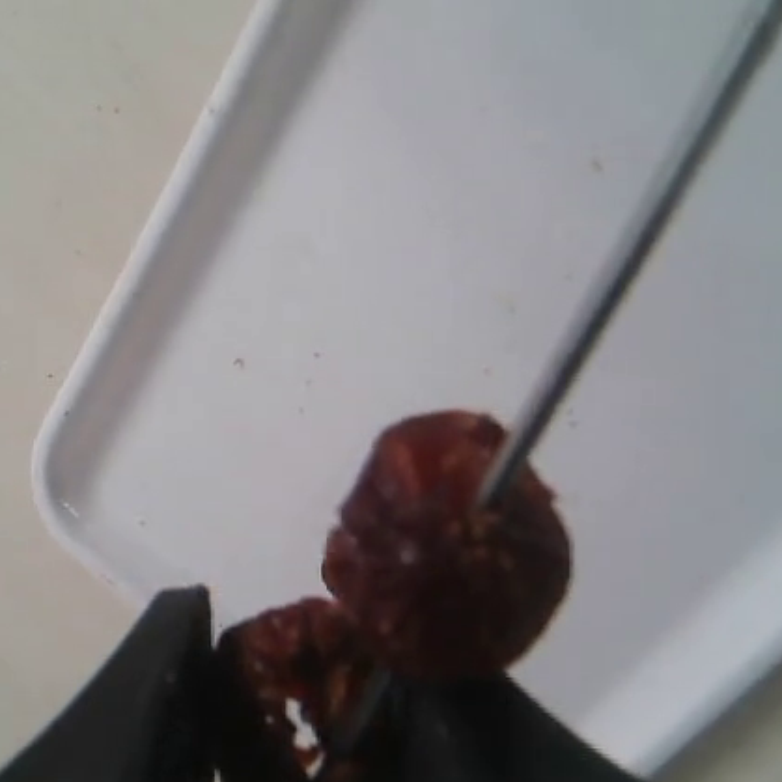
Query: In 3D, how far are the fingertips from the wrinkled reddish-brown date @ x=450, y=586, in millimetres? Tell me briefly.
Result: It measures 40 mm.
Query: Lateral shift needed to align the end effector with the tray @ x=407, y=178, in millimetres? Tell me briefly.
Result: Estimate: 31 mm to the right.
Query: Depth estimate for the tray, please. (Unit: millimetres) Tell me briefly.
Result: I'd estimate 232 mm.
